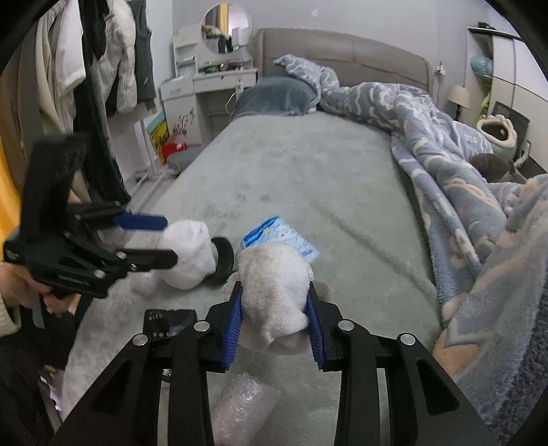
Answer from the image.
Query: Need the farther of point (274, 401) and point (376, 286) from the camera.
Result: Point (376, 286), I'd say.
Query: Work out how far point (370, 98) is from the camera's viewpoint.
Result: I'd estimate 66.6 centimetres.
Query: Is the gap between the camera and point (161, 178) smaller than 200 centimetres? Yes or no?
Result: yes
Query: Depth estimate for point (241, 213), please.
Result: I'd estimate 30.6 centimetres.
